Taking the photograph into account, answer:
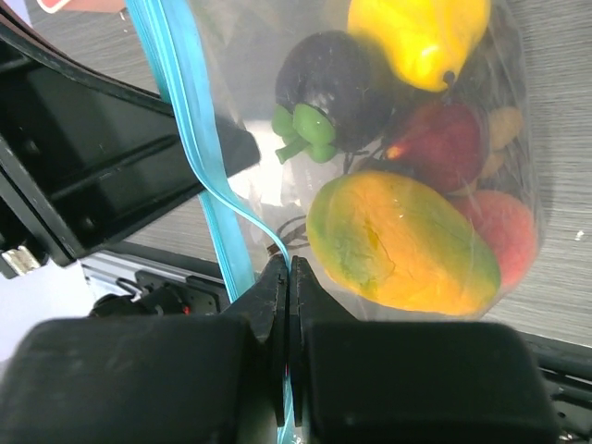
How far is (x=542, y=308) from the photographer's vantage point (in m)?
0.30

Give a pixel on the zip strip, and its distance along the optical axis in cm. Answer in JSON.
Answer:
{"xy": [176, 102], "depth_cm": 12.5}

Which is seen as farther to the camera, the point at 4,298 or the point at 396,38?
the point at 4,298

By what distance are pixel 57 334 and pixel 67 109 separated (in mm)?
109

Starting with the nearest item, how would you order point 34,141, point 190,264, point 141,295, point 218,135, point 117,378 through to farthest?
point 117,378 < point 34,141 < point 218,135 < point 190,264 < point 141,295

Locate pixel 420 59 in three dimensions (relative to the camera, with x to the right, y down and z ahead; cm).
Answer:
(6.0, -7.8, 17.4)

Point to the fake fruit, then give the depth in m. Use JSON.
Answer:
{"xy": [398, 245], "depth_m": 0.158}

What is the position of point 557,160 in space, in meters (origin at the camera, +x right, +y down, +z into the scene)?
(0.192, -0.045, 0.264)

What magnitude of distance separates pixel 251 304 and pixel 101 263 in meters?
0.73

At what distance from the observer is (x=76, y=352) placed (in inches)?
1.30

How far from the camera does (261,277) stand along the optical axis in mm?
117

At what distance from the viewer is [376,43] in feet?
0.59

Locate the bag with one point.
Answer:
(507, 83)

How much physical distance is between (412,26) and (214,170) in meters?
0.12

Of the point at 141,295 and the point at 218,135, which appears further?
the point at 141,295

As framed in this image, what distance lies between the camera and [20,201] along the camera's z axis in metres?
0.11

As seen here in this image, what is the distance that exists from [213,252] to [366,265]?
389 mm

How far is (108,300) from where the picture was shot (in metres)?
0.51

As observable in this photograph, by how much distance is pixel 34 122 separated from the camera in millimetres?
114

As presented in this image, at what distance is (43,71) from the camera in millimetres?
110
